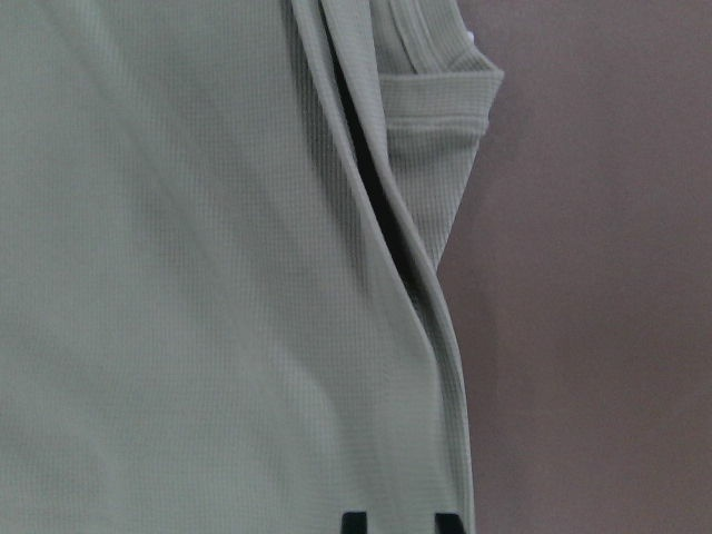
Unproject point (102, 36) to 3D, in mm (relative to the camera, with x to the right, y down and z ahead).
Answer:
(-108, -98, 218)

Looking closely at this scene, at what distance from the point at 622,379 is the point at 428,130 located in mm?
129

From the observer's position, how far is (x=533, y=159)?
0.21 m

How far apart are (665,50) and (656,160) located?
0.05m

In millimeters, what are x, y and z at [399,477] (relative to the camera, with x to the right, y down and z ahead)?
(17, 83, 201)

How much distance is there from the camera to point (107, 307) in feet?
0.71

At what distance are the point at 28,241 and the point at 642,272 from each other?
0.26 metres

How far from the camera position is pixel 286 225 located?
8.29 inches

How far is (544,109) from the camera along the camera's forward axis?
216mm

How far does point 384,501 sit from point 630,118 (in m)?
0.19

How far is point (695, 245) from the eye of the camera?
0.695ft

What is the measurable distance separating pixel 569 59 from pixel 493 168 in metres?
0.06

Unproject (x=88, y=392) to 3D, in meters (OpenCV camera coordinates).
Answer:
(-0.113, 0.053, 0.216)

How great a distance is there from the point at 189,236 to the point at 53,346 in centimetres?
7.5

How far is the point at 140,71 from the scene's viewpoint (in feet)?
0.71

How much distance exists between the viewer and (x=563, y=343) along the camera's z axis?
0.21m

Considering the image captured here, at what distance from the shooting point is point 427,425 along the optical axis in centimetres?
19.9

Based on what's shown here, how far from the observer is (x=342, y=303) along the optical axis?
0.21 meters
